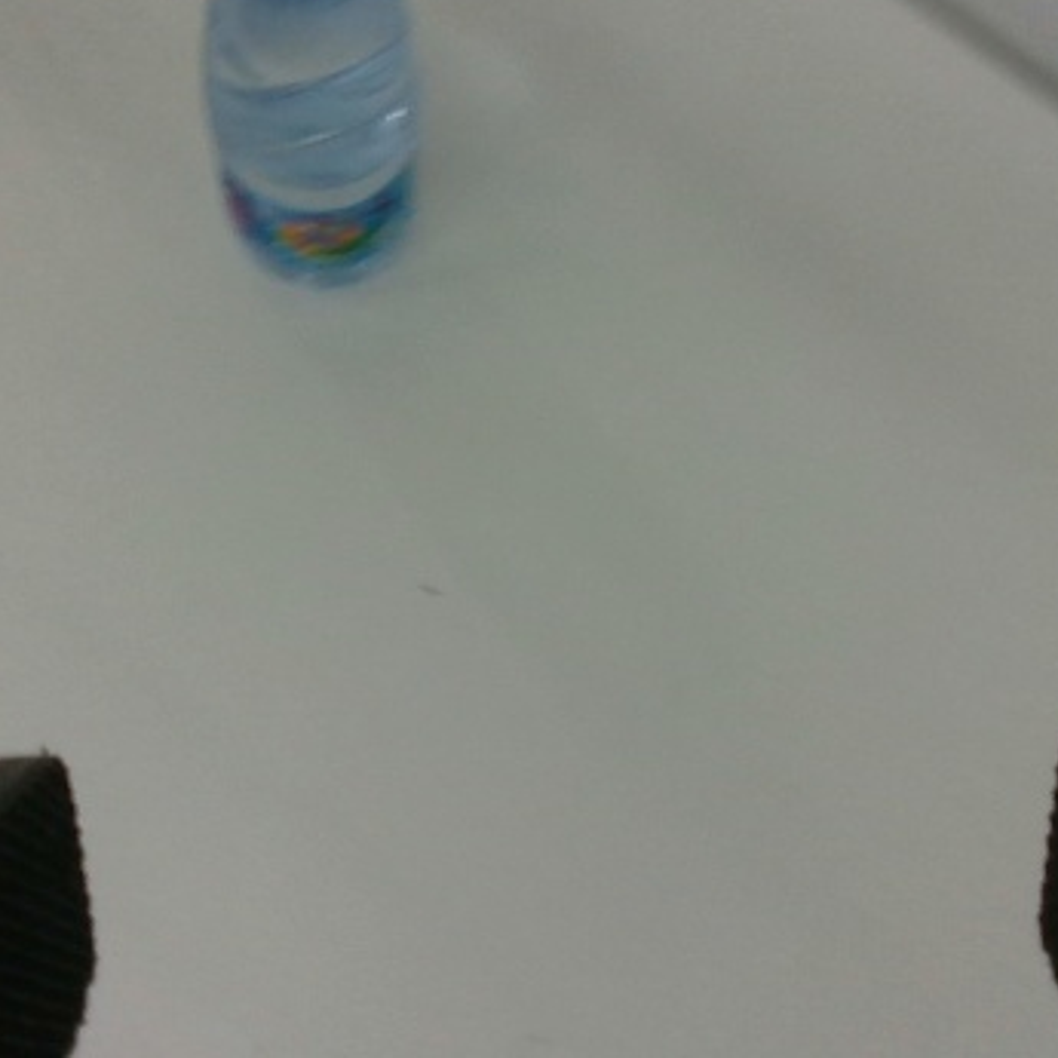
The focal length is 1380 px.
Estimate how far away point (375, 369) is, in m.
0.471
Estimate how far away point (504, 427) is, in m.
0.470
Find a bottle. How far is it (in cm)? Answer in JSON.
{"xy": [311, 124], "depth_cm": 40.1}
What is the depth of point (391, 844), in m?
0.424
